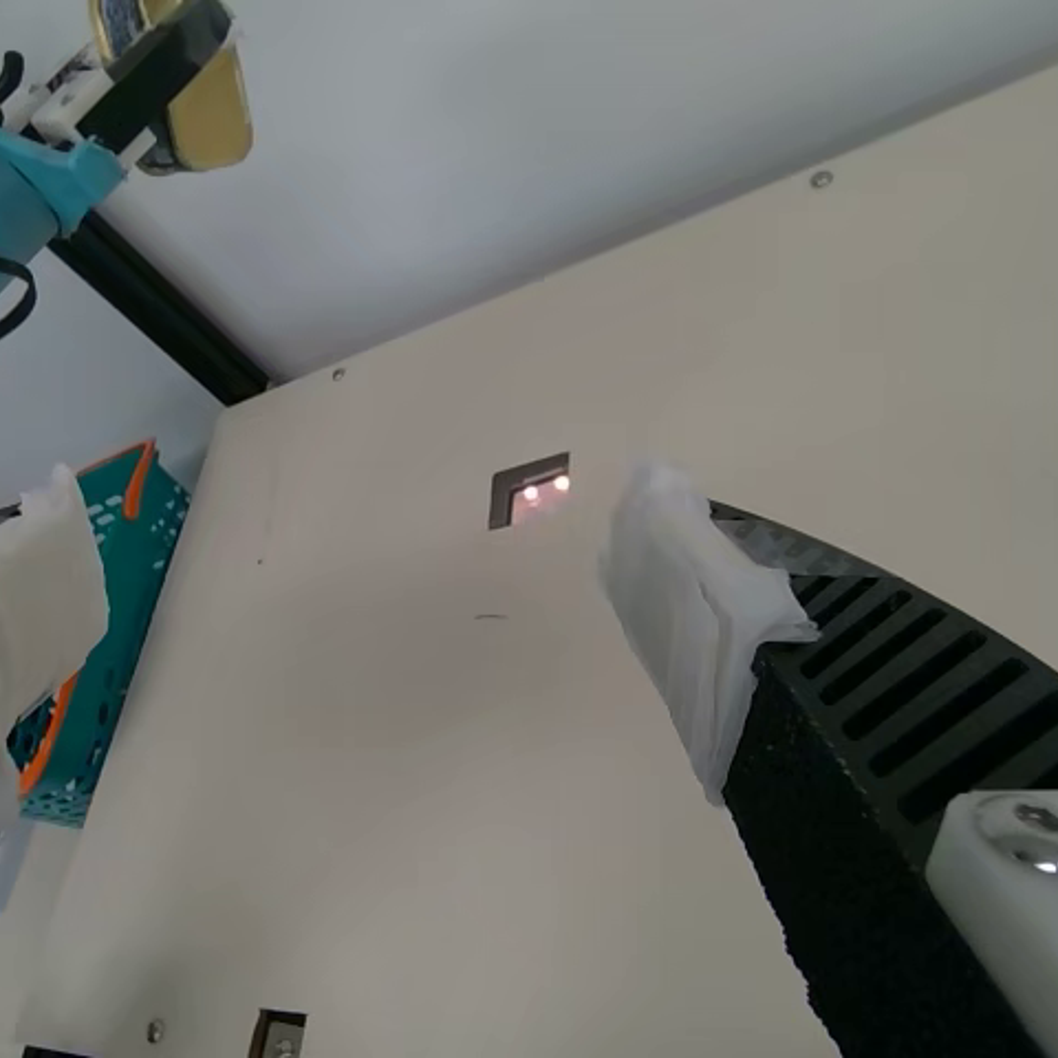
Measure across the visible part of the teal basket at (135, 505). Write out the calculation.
Physical span ≈ 36.7 cm
Opposite edges: (45, 819), (146, 444)
Span in the image = sqrt((146 - 45)^2 + (819 - 444)^2) = 388 px
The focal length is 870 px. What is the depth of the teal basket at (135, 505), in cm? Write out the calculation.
Distance = focal length * physical span / span in the image = 870 * 36.7 / 388 = 82.3 cm
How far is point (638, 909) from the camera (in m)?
0.422
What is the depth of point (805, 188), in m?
0.605
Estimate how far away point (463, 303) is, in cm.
81.9
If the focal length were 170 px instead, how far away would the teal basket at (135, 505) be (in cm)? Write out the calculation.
Distance = focal length * physical span / span in the image = 170 * 36.7 / 388 = 16.1 cm
